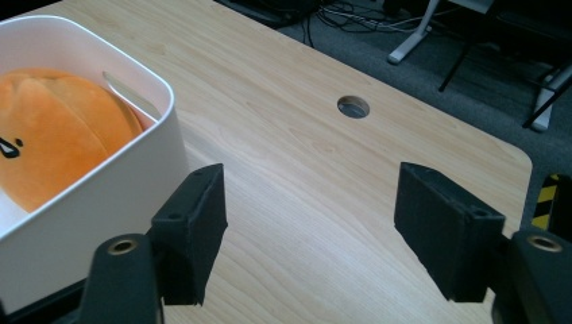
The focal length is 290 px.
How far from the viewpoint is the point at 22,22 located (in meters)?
0.24

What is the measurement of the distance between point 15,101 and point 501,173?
1.693ft

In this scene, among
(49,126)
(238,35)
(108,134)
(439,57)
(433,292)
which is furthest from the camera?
(439,57)

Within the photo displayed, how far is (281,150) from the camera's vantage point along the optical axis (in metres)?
0.38

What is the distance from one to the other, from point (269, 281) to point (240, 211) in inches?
3.15

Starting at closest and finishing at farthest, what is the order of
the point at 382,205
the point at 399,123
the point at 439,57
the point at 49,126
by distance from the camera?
the point at 49,126 < the point at 382,205 < the point at 399,123 < the point at 439,57

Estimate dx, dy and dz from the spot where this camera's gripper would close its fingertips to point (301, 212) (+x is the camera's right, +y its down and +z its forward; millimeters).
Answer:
(9, 50, 215)

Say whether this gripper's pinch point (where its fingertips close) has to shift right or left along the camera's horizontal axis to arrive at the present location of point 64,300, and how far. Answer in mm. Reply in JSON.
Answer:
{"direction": "left", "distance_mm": 53}

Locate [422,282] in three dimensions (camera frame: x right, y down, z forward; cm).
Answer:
(13.9, 12.2, 29.4)

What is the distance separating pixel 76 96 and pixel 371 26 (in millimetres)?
1966

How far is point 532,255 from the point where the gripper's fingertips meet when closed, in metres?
0.07

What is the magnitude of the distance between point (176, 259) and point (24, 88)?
222 millimetres

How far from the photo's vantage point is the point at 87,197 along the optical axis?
171mm

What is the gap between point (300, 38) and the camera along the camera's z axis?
1706 mm

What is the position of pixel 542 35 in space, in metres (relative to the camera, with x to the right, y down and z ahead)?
(1.003, -0.491, 1.137)

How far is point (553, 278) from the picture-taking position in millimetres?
51

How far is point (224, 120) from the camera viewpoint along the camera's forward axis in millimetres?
397

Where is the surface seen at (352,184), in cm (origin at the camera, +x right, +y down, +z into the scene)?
(8.2, 2.7, 35.7)

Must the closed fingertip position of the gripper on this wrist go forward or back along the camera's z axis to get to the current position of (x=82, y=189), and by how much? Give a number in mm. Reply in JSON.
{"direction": "forward", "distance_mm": 52}

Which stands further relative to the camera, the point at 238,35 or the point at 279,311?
the point at 238,35

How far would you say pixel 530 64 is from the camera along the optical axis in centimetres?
176.7

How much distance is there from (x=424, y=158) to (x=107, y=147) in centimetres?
36.4

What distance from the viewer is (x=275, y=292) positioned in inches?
10.88

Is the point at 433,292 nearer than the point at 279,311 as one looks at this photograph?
No

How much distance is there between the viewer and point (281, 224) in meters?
0.32

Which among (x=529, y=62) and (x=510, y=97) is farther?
(x=529, y=62)
